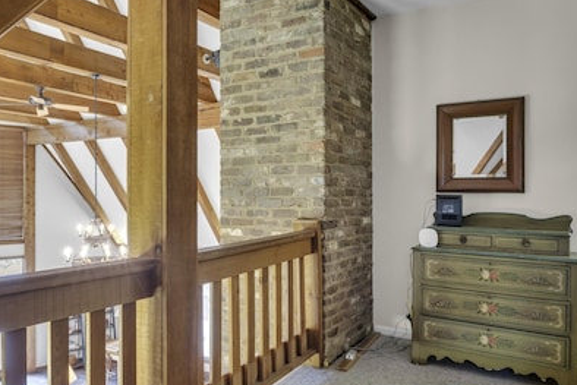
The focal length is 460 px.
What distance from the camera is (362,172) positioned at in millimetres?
3676

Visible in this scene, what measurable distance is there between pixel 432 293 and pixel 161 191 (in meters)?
2.15

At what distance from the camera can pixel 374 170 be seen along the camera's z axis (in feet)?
12.6

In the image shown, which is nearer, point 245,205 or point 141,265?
point 141,265

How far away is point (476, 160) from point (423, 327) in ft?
4.30

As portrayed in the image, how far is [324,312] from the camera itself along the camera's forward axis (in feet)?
10.2

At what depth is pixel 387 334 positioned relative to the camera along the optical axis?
3.78 meters

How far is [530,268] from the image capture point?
293 cm

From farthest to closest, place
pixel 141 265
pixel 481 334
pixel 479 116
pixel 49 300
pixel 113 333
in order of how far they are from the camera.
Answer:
1. pixel 113 333
2. pixel 479 116
3. pixel 481 334
4. pixel 141 265
5. pixel 49 300

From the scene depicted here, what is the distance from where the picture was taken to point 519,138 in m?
3.44

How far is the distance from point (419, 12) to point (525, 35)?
0.78m

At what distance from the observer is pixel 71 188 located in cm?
955

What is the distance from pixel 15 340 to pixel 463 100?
3326mm

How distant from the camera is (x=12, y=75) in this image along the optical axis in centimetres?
504

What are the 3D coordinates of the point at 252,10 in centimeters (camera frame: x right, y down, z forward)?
(-27, -129, 332)

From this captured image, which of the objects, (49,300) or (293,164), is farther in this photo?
(293,164)

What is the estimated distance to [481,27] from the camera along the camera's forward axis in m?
3.59

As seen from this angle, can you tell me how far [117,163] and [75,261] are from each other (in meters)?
3.50

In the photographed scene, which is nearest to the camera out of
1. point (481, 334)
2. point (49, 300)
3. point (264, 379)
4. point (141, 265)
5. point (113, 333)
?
point (49, 300)

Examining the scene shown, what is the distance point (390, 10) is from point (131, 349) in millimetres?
3227

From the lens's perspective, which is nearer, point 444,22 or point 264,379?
point 264,379

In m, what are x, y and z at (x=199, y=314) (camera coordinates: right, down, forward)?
(-0.39, 0.53, 1.97)

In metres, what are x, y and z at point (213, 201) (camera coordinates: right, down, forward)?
(-1.30, 0.16, 7.78)
